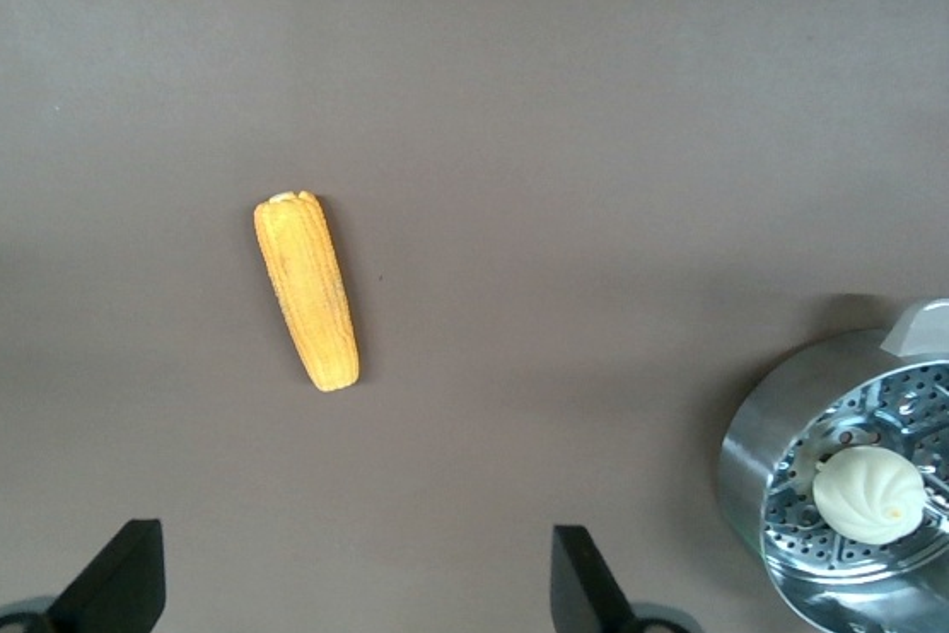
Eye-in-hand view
TCP correction for the corn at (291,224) (m; positive means right and up) = (-0.070, 0.077)
required lateral move for the perforated steamer bowl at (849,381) = right
the perforated steamer bowl along-axis offset from the gripper tips (m) = 0.295
